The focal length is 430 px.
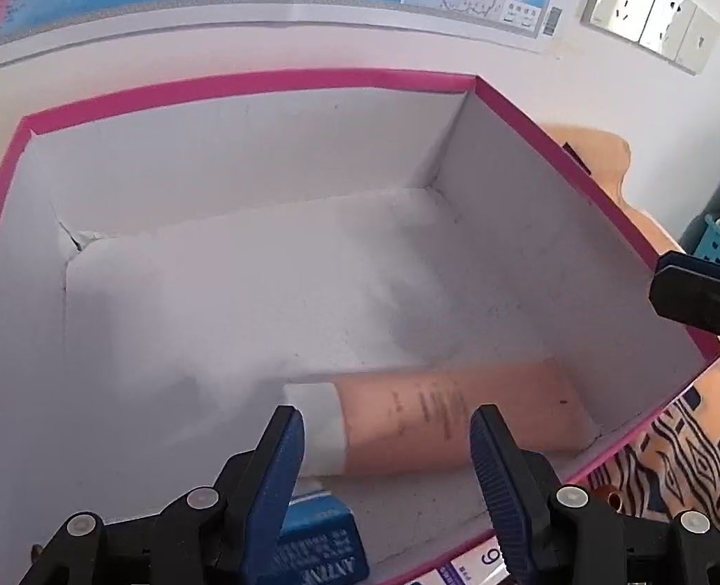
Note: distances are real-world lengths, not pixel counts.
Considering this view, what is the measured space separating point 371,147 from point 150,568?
0.912 ft

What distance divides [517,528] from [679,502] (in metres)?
0.235

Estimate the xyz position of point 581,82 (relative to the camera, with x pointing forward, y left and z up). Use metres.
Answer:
(0.345, -0.213, 0.210)

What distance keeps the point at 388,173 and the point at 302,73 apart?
4.43 inches

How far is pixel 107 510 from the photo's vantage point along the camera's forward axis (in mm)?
158

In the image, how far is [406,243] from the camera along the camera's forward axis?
0.980 ft

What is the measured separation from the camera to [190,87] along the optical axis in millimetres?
202

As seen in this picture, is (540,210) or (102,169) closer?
(102,169)

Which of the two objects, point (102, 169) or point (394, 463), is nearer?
point (394, 463)

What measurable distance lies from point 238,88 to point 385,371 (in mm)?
179

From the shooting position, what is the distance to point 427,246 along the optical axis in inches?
11.87

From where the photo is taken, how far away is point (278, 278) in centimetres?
26.0

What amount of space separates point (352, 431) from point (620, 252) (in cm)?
16.6

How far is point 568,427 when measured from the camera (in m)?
0.221

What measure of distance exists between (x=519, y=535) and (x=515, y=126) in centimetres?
24.6

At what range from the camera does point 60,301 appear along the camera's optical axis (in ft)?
0.690

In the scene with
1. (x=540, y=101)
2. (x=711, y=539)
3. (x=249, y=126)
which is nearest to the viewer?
(x=711, y=539)

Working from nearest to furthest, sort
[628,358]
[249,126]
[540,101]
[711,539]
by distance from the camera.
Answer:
[711,539], [628,358], [249,126], [540,101]

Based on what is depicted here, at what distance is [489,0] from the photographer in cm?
26.1

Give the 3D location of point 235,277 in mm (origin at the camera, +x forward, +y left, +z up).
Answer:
(255, 76, 9)

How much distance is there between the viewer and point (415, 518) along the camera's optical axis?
0.185 m

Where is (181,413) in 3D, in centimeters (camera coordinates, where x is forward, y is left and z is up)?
(19.7, 9.0, -6.0)

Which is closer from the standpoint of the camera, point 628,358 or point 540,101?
point 628,358
